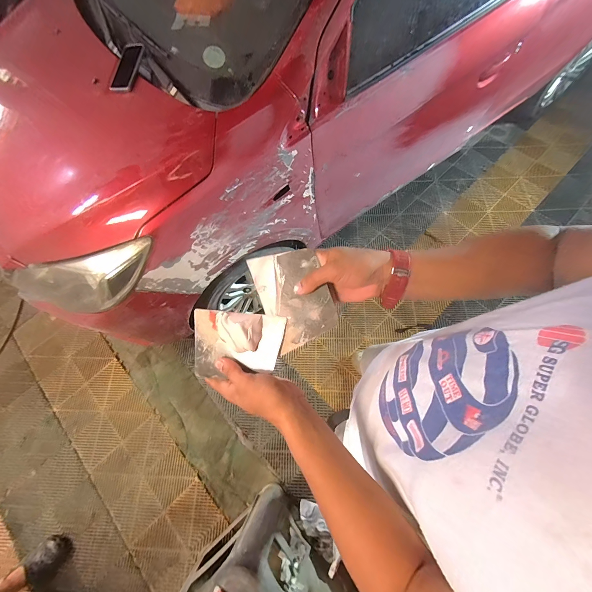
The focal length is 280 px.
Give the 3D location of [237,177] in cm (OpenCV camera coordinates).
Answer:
(-17.8, -35.8, 83.7)

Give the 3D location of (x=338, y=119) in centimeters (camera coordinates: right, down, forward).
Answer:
(13.9, -57.6, 90.7)

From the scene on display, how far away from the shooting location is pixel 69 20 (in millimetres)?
1024

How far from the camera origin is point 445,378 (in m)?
0.32

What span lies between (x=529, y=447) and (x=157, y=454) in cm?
161.1

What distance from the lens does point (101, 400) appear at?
58.29 inches

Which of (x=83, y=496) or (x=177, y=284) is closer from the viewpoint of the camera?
(x=177, y=284)

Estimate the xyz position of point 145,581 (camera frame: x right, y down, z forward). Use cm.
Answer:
(-64.6, 122.8, 119.3)

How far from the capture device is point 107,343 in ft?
5.26

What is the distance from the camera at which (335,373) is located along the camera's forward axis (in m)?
1.47

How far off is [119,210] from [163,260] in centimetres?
18.1

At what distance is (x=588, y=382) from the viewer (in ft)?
0.62

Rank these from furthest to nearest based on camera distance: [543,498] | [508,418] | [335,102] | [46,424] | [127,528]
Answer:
[46,424] > [127,528] > [335,102] > [508,418] > [543,498]

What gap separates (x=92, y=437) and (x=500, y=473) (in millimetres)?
1798

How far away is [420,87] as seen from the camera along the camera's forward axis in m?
1.00

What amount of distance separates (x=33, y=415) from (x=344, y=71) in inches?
83.52

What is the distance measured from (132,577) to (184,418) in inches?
25.31

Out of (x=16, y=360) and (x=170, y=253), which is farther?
(x=16, y=360)

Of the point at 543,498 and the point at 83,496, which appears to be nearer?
the point at 543,498

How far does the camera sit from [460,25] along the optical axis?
34.62 inches

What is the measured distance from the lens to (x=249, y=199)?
0.91m

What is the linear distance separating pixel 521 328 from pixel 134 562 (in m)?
1.75

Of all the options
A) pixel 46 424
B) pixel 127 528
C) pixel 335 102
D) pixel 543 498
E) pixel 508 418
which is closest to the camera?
pixel 543 498
